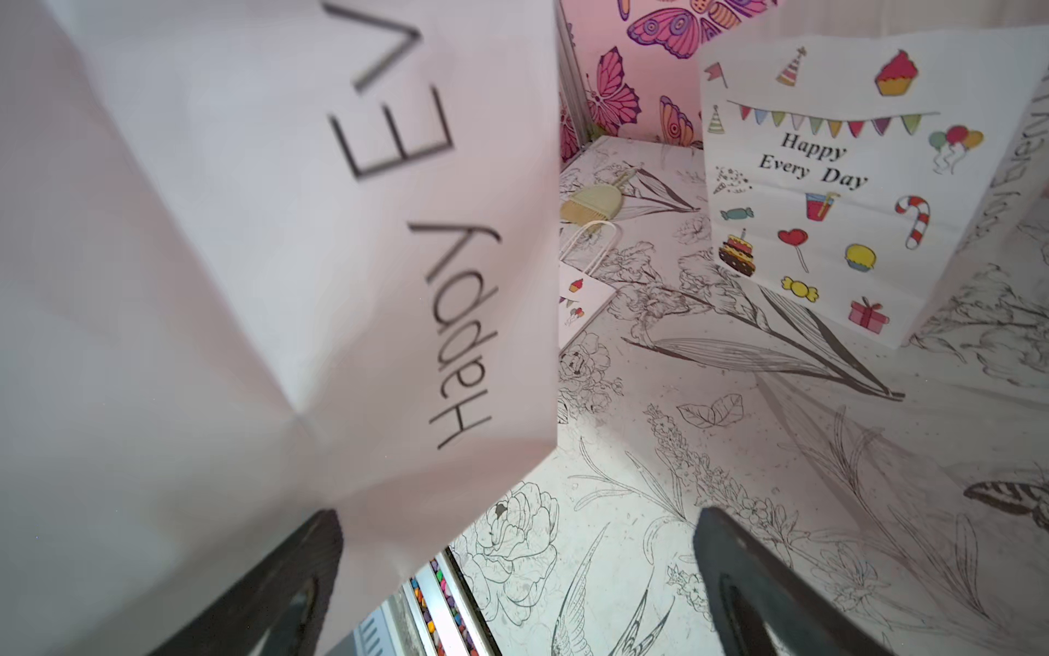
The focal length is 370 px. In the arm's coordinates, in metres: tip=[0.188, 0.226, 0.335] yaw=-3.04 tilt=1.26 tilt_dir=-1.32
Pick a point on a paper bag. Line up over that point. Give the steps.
Paper bag: at (876, 153)
Going straight down, the gripper lands at: (681, 649)
Offset right in the picture ≈ 0.241 m
Offset up in the picture ≈ 0.254 m
Picture right, in the arm's axes = (cos(yaw), sin(yaw)) = (cos(-3.04), sin(-3.04)) = (-0.995, -0.101)
Picture up, in the arm's axes = (-sin(yaw), cos(yaw)) = (0.101, -0.995)
Move = offset right · picture right + offset up · picture up = 0.241 · (-0.995, -0.101) + 0.254 · (0.101, -0.995) = (-0.214, -0.277) m
Goal = tip + move = (0.188, 0.226) + (-0.214, -0.277) = (-0.026, -0.051) m
Distance to move = √((-0.214)² + (-0.277)²) = 0.350 m
Lined up already (within 0.02 m)? 0.350 ≥ 0.02, so no
